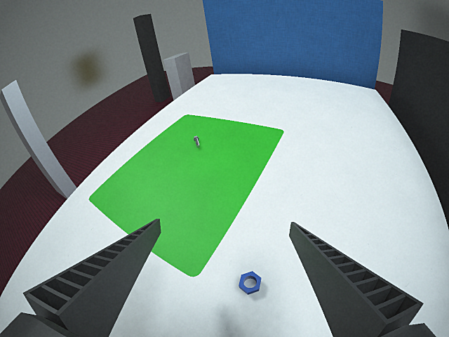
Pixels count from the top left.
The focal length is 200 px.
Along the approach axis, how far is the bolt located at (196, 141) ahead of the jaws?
21.4 cm

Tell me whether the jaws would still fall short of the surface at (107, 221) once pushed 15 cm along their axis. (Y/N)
N

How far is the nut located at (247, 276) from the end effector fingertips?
6.3 cm

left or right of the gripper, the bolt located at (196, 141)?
Left

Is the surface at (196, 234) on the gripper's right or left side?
Left

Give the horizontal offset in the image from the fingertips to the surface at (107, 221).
16.9 cm left

